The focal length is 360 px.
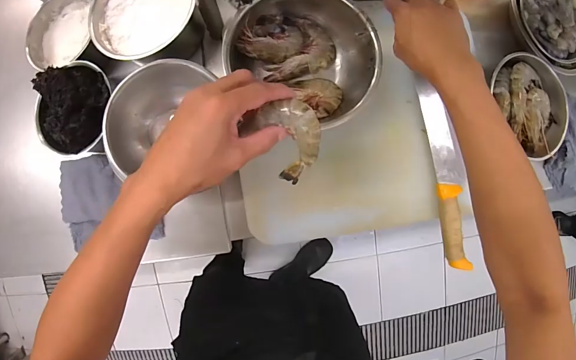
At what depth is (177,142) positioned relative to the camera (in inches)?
11.08

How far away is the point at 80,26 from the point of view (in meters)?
0.46

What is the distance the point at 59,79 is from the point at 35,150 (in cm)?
16.4

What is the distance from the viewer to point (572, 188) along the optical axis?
1.772 feet

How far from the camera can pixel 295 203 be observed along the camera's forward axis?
513mm

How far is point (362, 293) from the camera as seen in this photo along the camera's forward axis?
1385 millimetres

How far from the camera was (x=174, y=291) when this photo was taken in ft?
4.43

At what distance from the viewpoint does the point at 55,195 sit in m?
0.51

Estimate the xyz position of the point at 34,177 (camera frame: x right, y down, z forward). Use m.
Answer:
(-0.433, -0.011, 0.510)

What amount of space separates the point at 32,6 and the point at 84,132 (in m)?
0.34

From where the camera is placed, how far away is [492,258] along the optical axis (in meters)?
0.30

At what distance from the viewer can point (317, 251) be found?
1.32 m

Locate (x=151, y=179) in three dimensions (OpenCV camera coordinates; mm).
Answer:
(-111, -1, 283)

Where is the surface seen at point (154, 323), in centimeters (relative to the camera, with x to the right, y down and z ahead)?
(-55.2, 58.1, 133.8)
